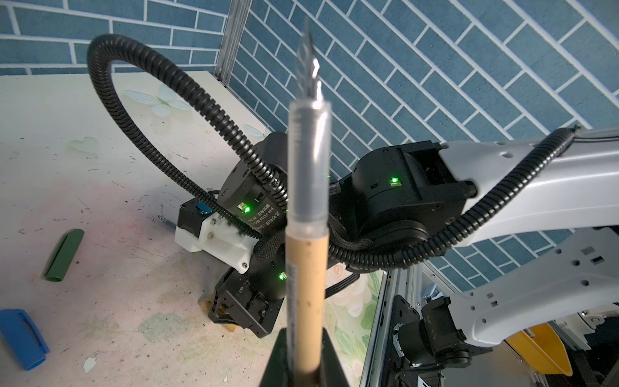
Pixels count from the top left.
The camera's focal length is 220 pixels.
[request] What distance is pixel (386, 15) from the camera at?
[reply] Roughly 45.2 centimetres
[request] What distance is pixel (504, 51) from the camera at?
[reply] Roughly 40.1 centimetres
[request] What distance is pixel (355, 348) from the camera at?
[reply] Roughly 37.9 centimetres
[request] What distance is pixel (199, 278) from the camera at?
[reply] Roughly 31.1 centimetres
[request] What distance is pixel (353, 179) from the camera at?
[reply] Roughly 17.4 centimetres
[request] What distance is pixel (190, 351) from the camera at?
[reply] Roughly 26.2 centimetres
